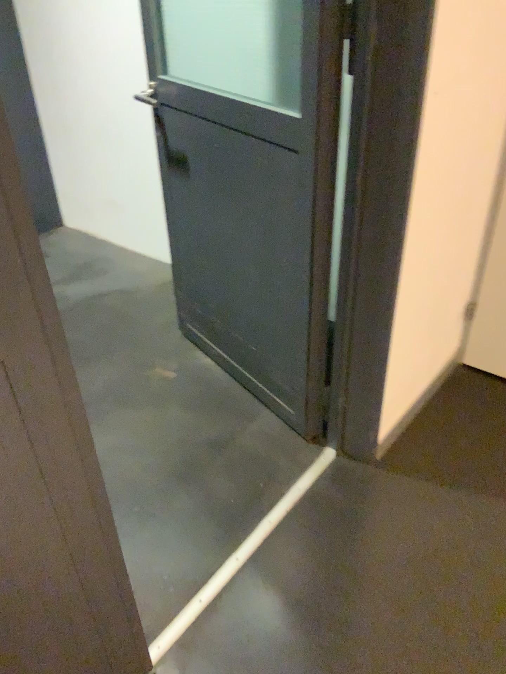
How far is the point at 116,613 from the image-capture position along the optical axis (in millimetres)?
1136

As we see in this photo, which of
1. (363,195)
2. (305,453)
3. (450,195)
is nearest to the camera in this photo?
(363,195)

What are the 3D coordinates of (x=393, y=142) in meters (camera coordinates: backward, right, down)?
(-1.26, 0.31, -0.42)

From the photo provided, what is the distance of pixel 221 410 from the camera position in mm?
2055

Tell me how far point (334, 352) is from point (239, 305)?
1.39ft

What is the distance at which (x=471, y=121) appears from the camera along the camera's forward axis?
1506 millimetres

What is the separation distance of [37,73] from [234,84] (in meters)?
1.95

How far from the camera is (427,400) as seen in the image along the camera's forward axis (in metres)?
2.06

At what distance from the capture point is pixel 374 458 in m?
1.82

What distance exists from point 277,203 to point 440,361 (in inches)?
37.4

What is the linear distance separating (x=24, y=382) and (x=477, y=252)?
1668 millimetres

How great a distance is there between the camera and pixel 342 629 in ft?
4.54

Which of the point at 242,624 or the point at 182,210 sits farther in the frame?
the point at 182,210

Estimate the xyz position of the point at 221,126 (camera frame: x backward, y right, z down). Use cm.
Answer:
(-166, -9, -60)

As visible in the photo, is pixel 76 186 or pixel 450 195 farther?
pixel 76 186

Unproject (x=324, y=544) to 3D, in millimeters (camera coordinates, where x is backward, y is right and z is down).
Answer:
(-1581, 202, 603)

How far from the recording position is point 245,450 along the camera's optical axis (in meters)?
1.89

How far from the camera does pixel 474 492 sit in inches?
67.7

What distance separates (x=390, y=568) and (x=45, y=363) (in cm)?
115

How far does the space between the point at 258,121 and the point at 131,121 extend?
57.0 inches

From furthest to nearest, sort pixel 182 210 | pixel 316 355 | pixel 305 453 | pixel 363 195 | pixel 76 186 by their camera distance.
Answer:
1. pixel 76 186
2. pixel 182 210
3. pixel 305 453
4. pixel 316 355
5. pixel 363 195

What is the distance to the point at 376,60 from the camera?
1188mm

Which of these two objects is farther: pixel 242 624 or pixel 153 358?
pixel 153 358
